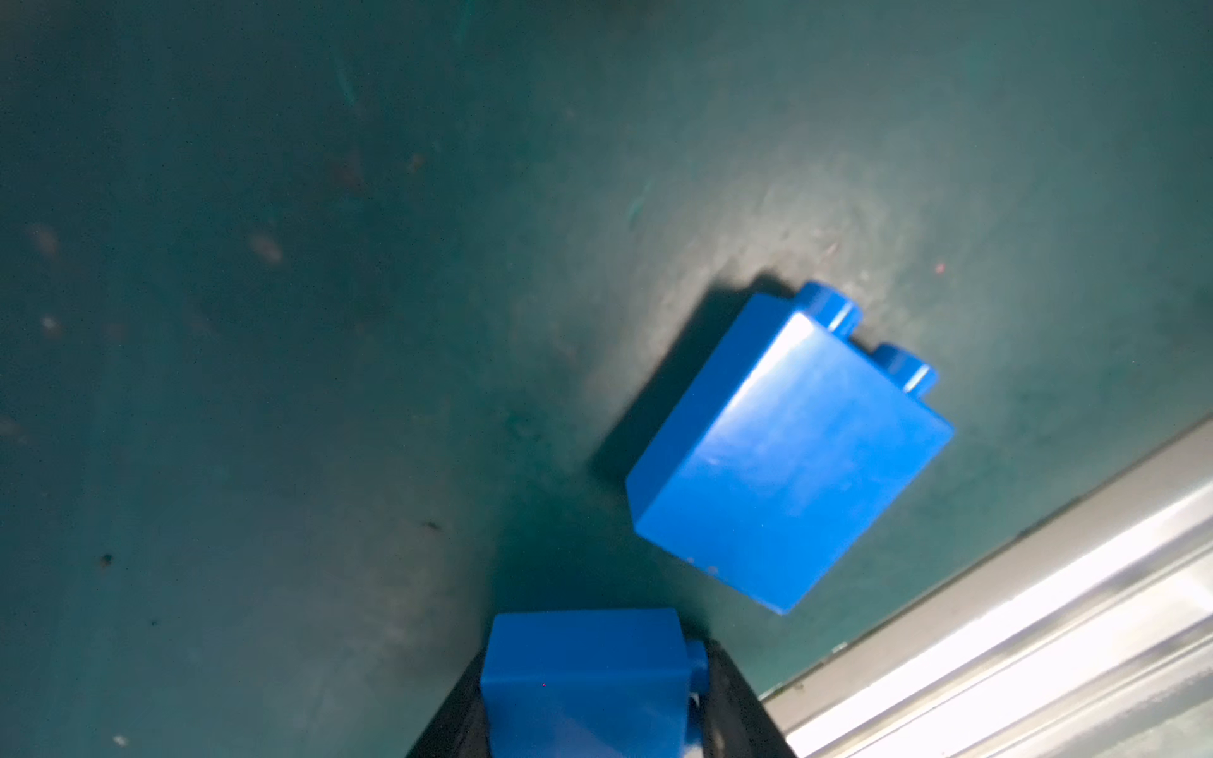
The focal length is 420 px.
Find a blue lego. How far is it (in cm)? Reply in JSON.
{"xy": [798, 435], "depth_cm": 6.4}
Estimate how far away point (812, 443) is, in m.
0.07
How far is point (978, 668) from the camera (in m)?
0.10
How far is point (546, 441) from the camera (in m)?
0.08
